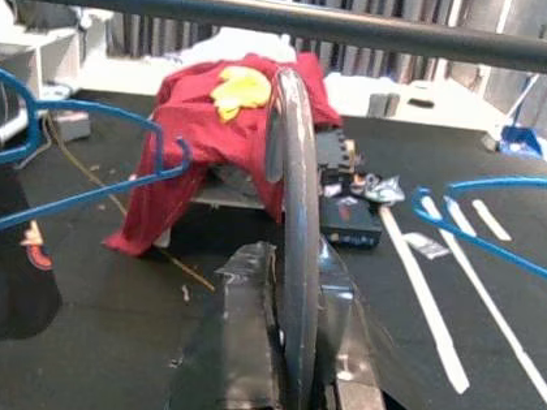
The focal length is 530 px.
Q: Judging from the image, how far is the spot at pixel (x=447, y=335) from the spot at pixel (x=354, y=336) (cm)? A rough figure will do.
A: 135 centimetres
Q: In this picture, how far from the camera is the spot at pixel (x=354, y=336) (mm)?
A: 75 millimetres
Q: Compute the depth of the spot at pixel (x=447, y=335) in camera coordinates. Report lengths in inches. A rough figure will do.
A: 52 inches
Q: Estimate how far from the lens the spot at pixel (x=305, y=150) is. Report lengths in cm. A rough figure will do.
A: 8 centimetres
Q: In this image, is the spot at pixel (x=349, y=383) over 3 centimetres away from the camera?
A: Yes
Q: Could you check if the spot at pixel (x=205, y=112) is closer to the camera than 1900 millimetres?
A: Yes
